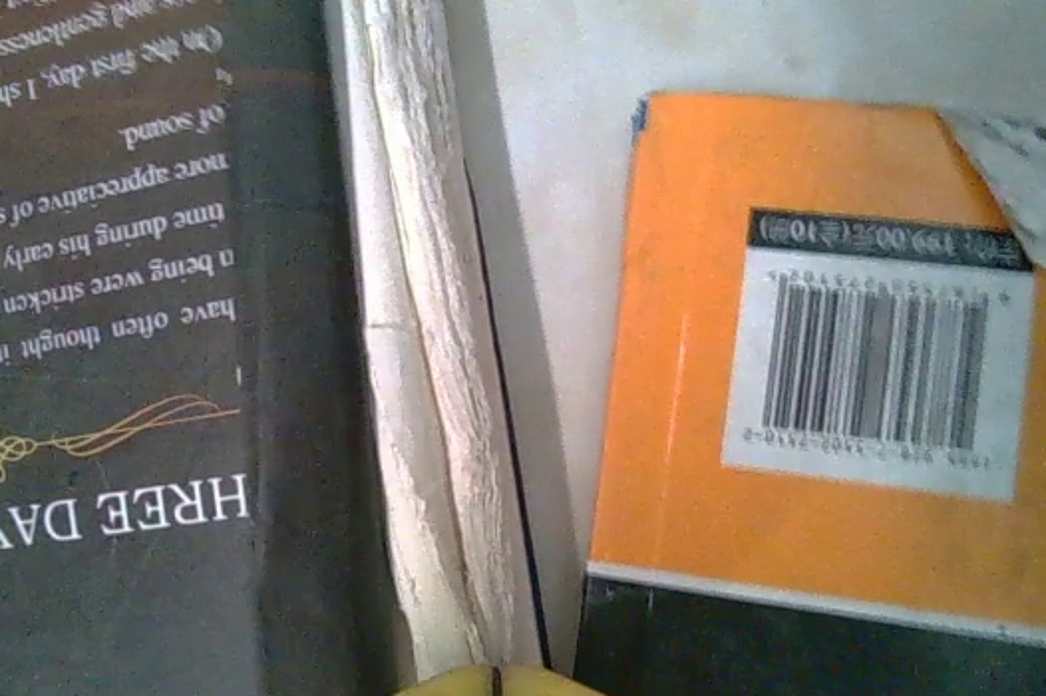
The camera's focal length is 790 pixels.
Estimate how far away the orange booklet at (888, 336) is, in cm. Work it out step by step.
Physical span ≈ 6.7 cm
Edges: (858, 613), (913, 111)
Span in the image = √((913 - 858)² + (613 - 111)²) = 505 px
Distance from the camera = focal length · physical span / span in the image = 790 · 6.7 / 505 = 10.5 cm
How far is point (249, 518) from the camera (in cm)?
10.3
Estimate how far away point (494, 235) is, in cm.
11.4
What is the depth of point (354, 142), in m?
0.106
